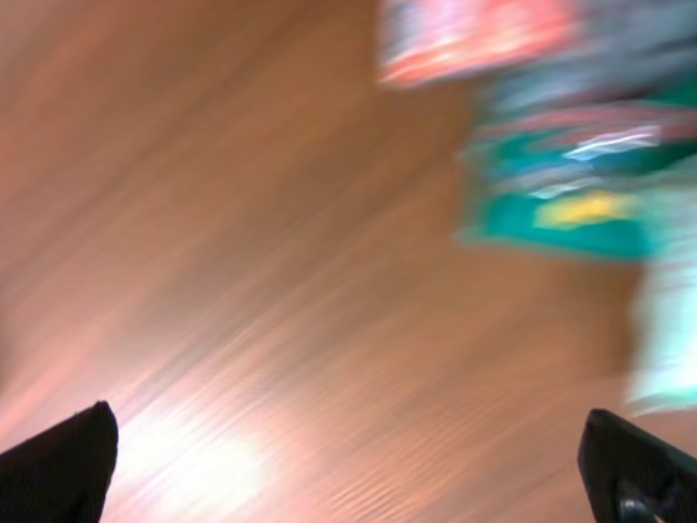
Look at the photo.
Input: How far above or below the gripper's pointing line is the red packet in the wrist camera image?
Output: up 7.4 centimeters
Input: please estimate depth for the red packet
Output: about 24.7 centimeters
Input: How far does the red packet sit to either side of the jaws?
Output: right 5.5 centimeters
